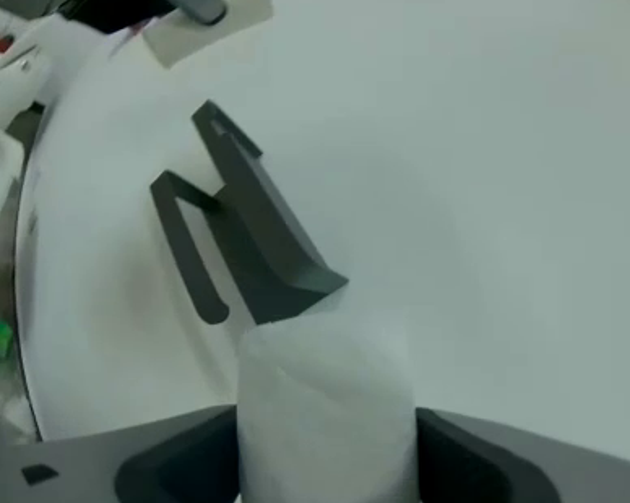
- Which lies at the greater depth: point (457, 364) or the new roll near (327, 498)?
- point (457, 364)
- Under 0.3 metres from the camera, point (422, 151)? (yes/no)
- yes
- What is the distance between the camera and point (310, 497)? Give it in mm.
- roughly 51 millimetres
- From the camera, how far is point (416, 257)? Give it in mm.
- roughly 183 millimetres
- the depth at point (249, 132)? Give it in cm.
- roughly 27.8 centimetres
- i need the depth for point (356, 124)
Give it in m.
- roughly 0.229 metres
